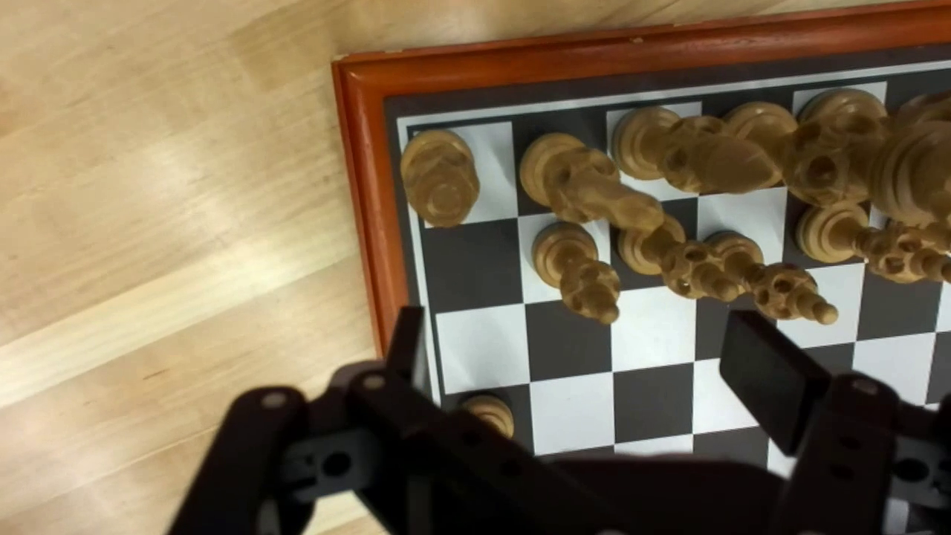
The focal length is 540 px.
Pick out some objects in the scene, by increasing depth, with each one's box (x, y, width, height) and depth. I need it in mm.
- wooden chess piece: [869, 121, 82, 108]; 147 mm
- wooden chess piece: [400, 130, 80, 97]; 156 mm
- wooden chess piece: [519, 134, 143, 95]; 161 mm
- wooden chess piece: [785, 89, 104, 117]; 171 mm
- wooden chess piece: [612, 107, 168, 86]; 175 mm
- wooden chess piece: [617, 214, 124, 88]; 194 mm
- wooden chess piece: [796, 204, 155, 79]; 199 mm
- wooden chess piece: [707, 232, 131, 93]; 201 mm
- wooden chess piece: [724, 102, 75, 85]; 219 mm
- wooden chess piece: [533, 223, 87, 102]; 225 mm
- chess board: [383, 44, 568, 431]; 265 mm

